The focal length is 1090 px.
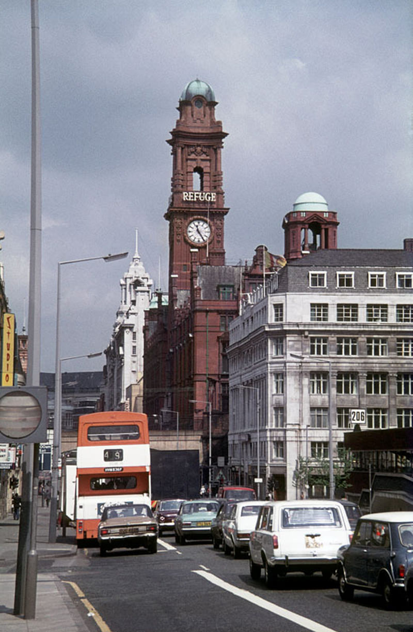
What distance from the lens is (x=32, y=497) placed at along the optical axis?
16016 mm

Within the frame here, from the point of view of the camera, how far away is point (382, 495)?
5212 centimetres

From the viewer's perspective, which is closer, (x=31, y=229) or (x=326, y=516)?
(x=31, y=229)

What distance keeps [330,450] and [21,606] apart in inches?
1847

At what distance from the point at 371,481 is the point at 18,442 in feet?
169

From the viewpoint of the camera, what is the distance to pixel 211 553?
102 ft

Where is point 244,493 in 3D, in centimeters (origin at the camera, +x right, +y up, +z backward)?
(183, -856, -5234)

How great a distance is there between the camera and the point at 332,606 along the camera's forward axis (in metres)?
16.6

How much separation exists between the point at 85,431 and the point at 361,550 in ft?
70.0

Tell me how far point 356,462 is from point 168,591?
52841mm

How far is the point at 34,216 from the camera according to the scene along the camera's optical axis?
1666 centimetres

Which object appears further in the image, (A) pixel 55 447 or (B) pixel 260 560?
(A) pixel 55 447

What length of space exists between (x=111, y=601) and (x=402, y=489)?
117ft

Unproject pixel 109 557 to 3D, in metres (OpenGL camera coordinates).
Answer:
(-2.90, -7.21, -32.44)

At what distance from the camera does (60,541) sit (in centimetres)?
4362

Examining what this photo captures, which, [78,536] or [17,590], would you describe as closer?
[17,590]

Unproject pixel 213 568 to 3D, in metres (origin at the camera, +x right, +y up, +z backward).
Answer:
(0.17, -5.79, -24.86)

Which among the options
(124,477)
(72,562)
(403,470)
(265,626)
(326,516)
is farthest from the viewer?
(403,470)

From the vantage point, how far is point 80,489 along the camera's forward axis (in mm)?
37219

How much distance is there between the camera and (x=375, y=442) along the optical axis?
6431cm

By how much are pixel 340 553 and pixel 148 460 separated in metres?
19.3

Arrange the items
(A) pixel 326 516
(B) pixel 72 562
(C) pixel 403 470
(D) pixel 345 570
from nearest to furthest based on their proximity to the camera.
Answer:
(D) pixel 345 570 < (A) pixel 326 516 < (B) pixel 72 562 < (C) pixel 403 470

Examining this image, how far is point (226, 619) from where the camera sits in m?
15.3
